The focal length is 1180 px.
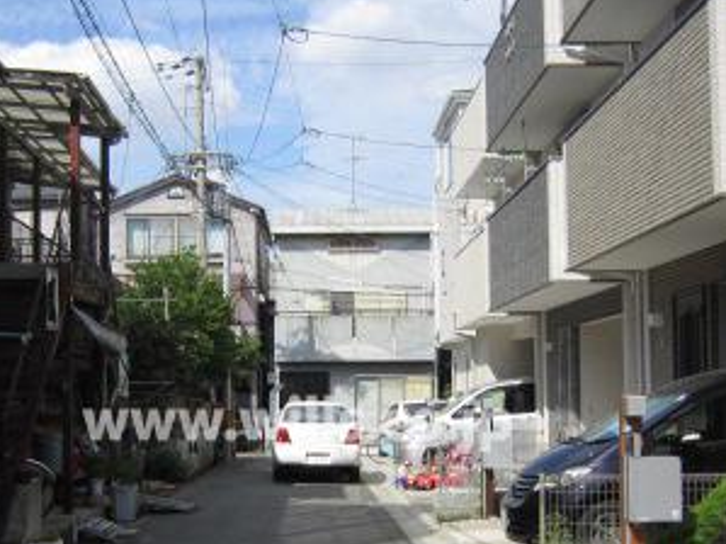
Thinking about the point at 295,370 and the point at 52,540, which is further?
the point at 295,370

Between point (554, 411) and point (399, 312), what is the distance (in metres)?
26.6

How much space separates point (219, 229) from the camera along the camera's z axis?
4326 centimetres

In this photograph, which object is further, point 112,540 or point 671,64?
point 112,540

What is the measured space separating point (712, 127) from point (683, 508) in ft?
10.0

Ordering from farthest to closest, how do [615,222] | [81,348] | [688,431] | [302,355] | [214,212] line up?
[302,355] > [214,212] > [81,348] > [615,222] > [688,431]

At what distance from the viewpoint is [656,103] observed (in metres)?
11.3

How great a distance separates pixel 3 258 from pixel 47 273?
166 inches

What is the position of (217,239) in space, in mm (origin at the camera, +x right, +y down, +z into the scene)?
(-5334, -1179, 43020)

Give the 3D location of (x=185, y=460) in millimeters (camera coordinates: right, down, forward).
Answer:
(-3565, 3784, 23412)

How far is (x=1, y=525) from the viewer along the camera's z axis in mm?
12246

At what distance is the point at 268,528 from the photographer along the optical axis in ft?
50.0

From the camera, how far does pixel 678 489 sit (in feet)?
27.9

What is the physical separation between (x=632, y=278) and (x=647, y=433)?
5.52 meters

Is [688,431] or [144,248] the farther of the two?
[144,248]

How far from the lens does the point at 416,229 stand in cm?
5105

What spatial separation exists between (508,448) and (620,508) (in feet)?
22.1

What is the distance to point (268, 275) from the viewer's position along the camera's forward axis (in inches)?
1943

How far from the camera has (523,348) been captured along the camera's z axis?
3004cm

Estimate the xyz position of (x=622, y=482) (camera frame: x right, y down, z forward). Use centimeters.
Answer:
(189, 154, 867)

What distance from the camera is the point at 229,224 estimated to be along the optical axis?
126ft

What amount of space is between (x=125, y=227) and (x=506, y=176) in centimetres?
2287

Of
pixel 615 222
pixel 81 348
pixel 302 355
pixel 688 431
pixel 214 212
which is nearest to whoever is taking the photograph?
pixel 688 431
